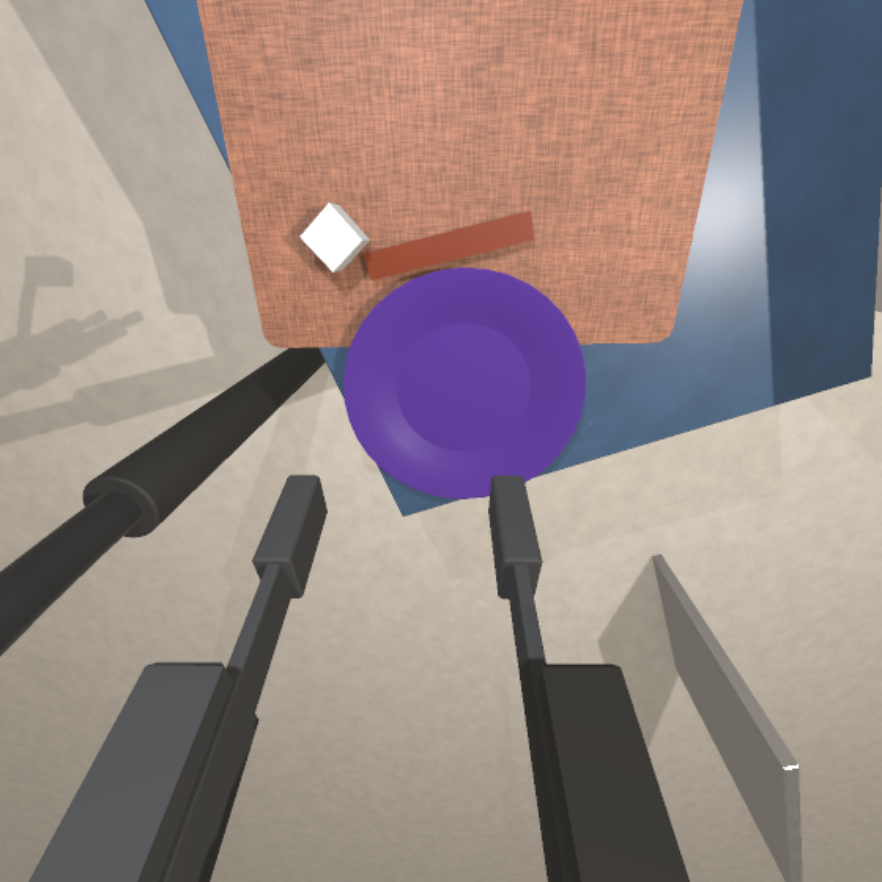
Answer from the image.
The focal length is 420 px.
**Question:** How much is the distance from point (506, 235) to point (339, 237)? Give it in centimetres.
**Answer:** 14.7

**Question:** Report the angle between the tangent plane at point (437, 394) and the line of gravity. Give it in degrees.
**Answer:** 90

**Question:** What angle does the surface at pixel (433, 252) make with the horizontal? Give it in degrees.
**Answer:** 0

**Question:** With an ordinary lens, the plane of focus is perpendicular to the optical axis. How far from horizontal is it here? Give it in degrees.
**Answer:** 26

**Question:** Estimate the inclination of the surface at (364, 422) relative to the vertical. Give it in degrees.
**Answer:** 68

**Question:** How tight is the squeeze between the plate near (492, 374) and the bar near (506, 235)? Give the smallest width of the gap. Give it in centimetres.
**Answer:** 1.2

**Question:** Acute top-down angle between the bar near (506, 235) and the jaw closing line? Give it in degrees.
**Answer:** 13

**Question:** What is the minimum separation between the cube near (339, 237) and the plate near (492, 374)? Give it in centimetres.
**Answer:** 4.4

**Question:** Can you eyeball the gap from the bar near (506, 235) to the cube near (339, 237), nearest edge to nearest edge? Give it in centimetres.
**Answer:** 0.5

